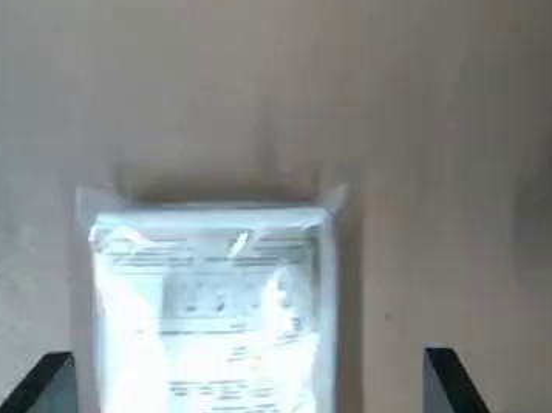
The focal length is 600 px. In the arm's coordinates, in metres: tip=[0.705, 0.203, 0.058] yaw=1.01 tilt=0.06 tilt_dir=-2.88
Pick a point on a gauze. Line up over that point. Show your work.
Gauze: at (212, 353)
Where the gripper would land: (266, 308)
Gap right in the image ≈ -0.018 m
Gap up in the image ≈ -0.015 m
Image right, in the arm's axes = (cos(yaw), sin(yaw)) = (cos(1.01), sin(1.01)) = (0.532, 0.847)
Image up, in the arm's axes = (-sin(yaw), cos(yaw)) = (-0.847, 0.532)
Move = gap right · image right + gap up · image up = -0.018 · (0.532, 0.847) + (-0.015) · (-0.847, 0.532) = (0.003, -0.023) m
New position = tip + move = (0.705, 0.203) + (0.003, -0.023) = (0.708, 0.180) m
Distance to move = √(0.003² + (-0.023)²) = 0.023 m
Lined up to begin with (within 0.02 m)? 0.023 ≥ 0.02, so no
